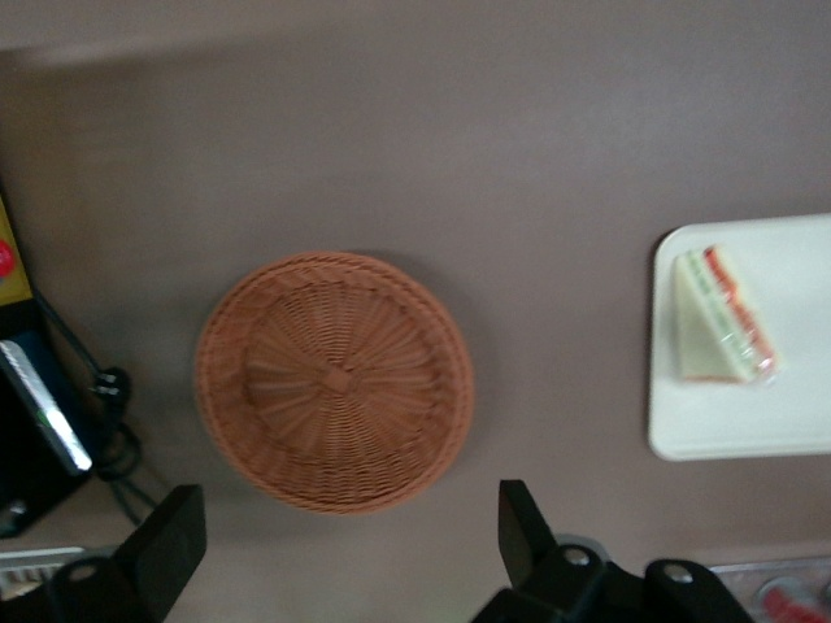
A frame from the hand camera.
the reddish-brown wicker basket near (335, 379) left-right relation to gripper: left
the reddish-brown wicker basket forward separation from the gripper tips along the gripper's pointing direction (cm): 39.4
